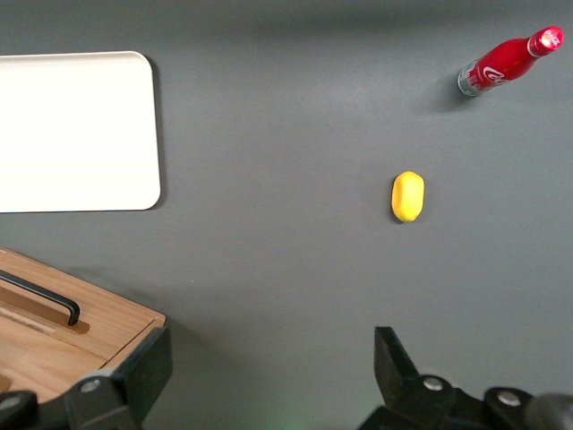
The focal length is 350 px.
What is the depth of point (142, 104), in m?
0.58
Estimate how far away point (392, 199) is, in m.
0.58
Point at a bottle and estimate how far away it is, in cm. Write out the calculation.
Position in the image: (512, 57)
Edge pixels: (502, 43), (519, 76)
Span in pixels = √((519 − 502)² + (76 − 43)²) = 37 px
Actual span ≈ 4.9 cm
Distance = focal length × actual span ÷ span in pixels = 350 × 4.9 ÷ 37 = 46.4 cm
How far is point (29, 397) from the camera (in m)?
0.09
